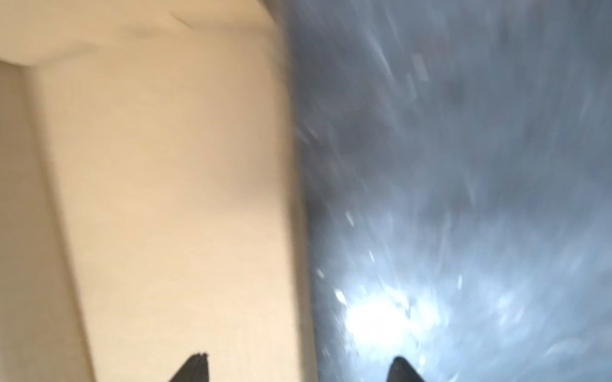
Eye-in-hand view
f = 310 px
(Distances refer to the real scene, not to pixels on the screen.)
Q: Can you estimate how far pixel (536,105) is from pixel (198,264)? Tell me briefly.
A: Roughly 17.3cm.
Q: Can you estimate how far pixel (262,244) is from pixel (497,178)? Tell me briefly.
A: Roughly 11.1cm.
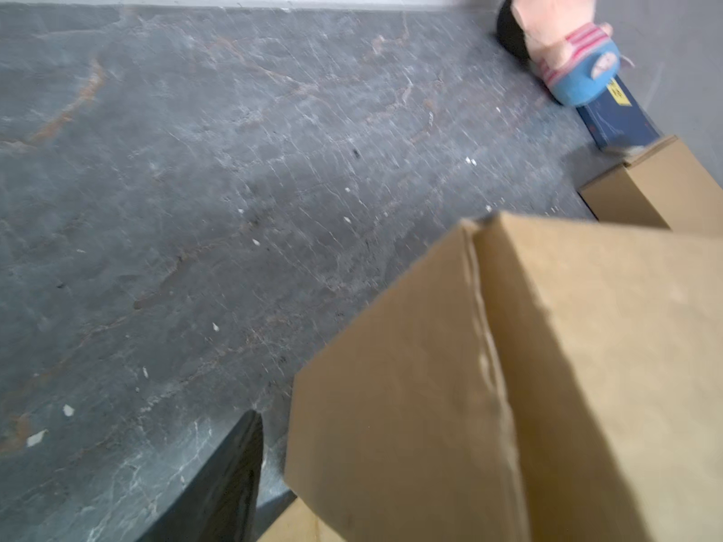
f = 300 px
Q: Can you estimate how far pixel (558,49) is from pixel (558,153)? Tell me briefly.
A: Roughly 12.2cm.
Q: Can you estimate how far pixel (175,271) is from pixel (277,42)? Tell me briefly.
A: Roughly 22.7cm.
